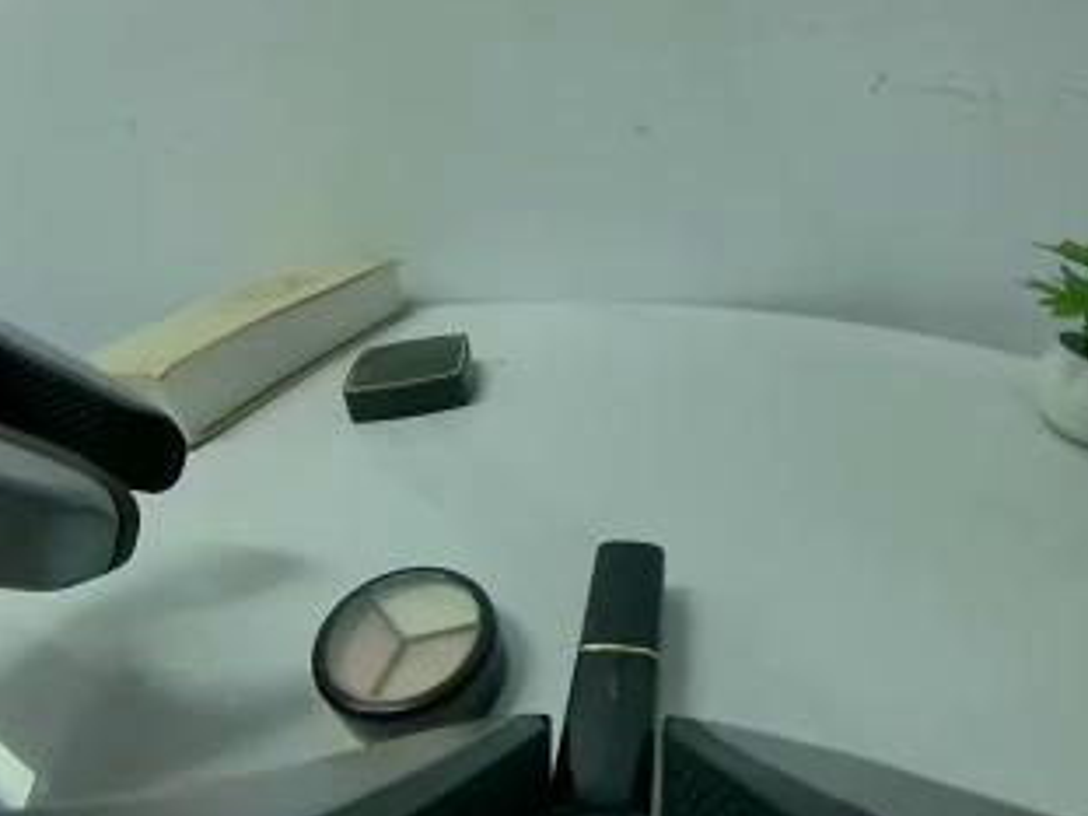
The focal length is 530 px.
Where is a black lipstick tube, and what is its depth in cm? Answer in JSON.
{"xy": [599, 786], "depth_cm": 10.7}
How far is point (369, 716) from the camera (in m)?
0.110
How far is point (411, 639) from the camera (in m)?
0.130
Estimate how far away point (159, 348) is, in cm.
25.7
